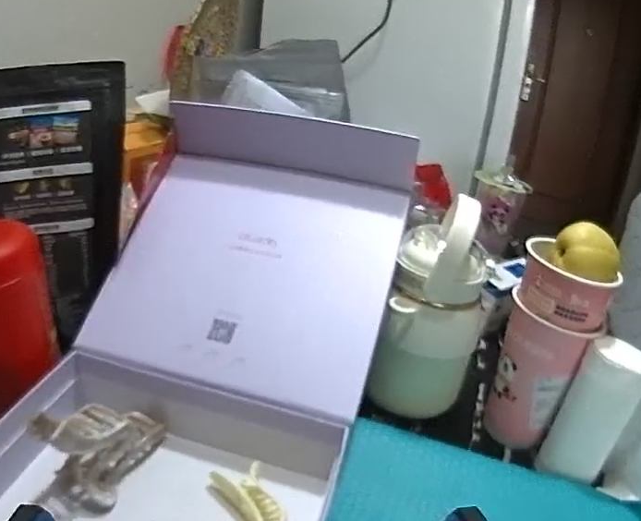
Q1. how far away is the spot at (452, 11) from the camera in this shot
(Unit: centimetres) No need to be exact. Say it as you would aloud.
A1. Ninety-six centimetres.

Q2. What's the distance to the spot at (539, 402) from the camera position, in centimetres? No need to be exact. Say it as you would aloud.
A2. Forty-five centimetres.

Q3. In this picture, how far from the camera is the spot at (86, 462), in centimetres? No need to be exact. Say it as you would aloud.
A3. Thirty-four centimetres.

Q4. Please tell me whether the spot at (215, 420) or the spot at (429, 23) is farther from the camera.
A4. The spot at (429, 23).

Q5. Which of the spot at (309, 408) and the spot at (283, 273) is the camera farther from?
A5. The spot at (283, 273).

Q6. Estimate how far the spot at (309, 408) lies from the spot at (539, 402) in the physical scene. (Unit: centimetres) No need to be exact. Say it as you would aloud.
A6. Twenty-one centimetres.

